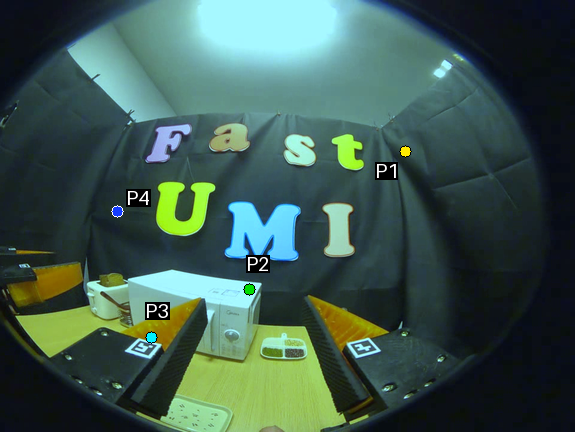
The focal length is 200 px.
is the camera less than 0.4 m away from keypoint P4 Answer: No
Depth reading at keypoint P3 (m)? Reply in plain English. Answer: Roughly 0.064 m from the viewpoint.
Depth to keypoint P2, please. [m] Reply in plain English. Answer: It's 0.590 m away.
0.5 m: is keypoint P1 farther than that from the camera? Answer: Yes
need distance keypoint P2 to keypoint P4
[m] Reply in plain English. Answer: About 0.940 m, straight-line.
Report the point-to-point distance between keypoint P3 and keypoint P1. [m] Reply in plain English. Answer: About 1.132 m apart.
